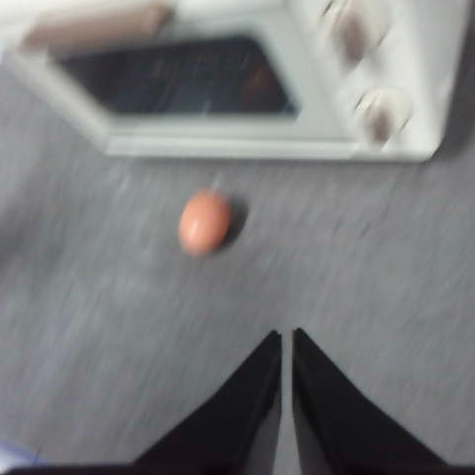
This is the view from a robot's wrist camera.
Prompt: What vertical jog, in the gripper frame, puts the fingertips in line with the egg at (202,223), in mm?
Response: down by 58

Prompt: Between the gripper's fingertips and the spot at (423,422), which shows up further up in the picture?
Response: the gripper's fingertips

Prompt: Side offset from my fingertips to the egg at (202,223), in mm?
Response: left by 71

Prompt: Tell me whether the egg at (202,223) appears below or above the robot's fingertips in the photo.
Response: above

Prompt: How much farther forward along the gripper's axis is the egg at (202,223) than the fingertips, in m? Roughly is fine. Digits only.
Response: 0.26

